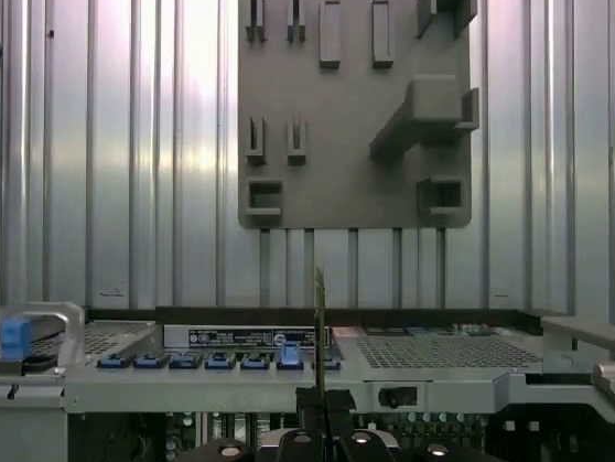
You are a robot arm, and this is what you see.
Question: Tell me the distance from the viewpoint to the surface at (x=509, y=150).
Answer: The depth is 40.1 cm.

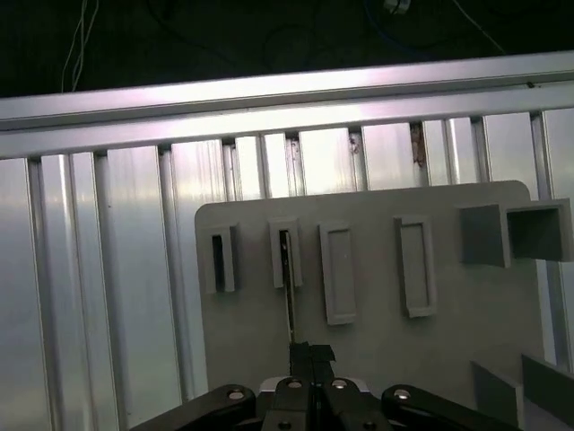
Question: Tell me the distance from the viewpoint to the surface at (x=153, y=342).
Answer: The depth is 21.7 cm.

